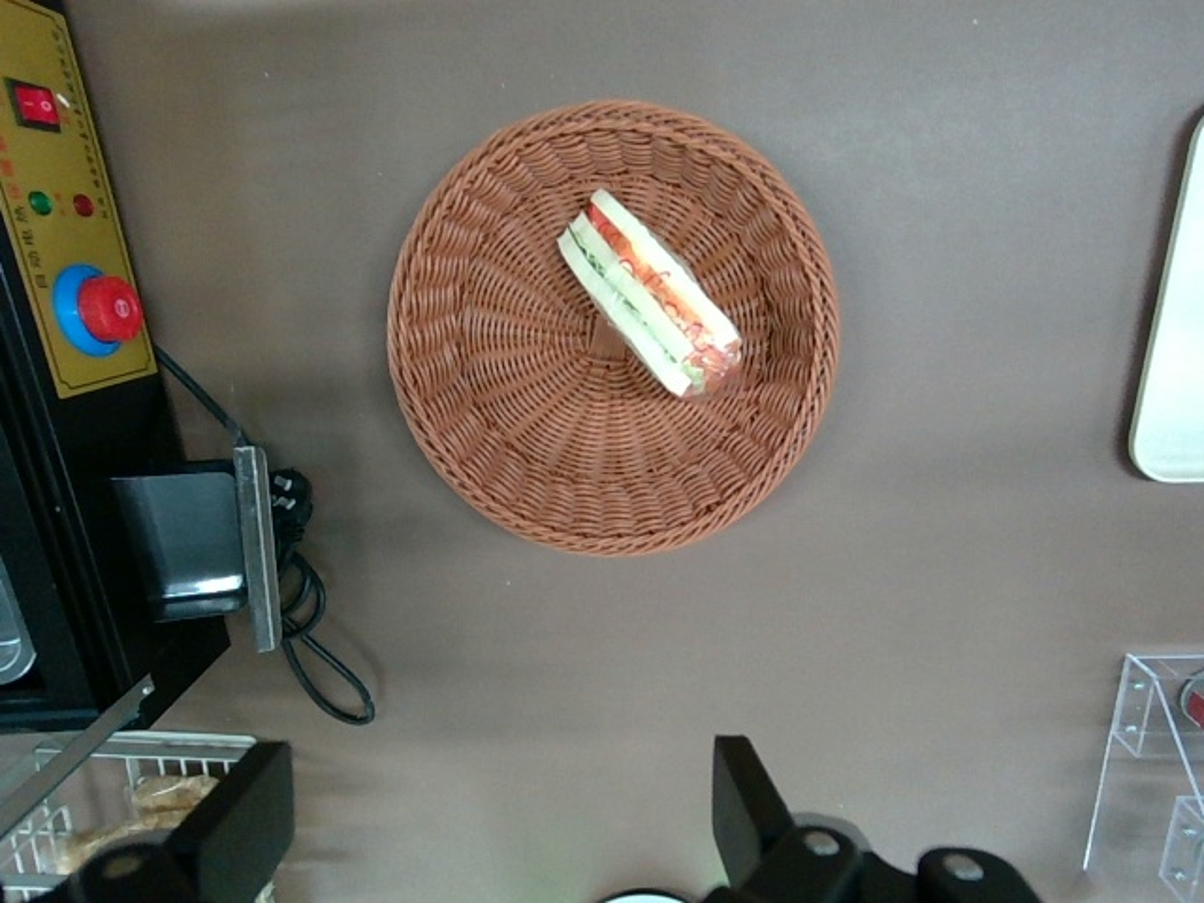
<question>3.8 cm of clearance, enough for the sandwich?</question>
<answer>No.</answer>
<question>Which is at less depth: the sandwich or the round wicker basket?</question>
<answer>The sandwich.</answer>
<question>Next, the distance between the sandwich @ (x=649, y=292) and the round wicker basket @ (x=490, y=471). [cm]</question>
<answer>About 18.0 cm.</answer>
